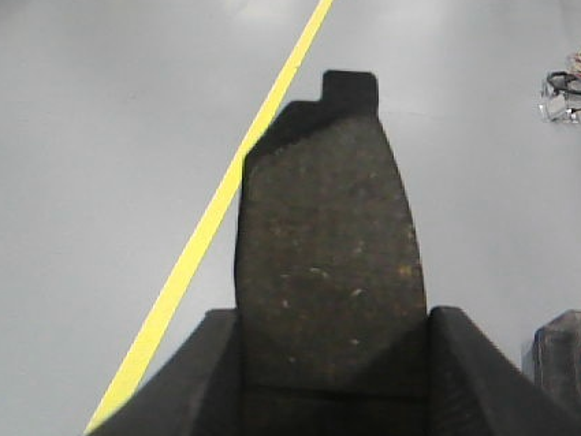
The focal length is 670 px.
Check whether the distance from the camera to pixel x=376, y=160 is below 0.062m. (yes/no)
No
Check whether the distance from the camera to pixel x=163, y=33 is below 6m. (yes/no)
Yes
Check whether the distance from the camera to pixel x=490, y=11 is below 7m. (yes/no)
Yes
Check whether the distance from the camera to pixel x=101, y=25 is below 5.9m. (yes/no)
Yes
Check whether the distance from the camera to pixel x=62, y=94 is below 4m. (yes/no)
Yes
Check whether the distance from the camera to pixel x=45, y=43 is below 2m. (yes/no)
No
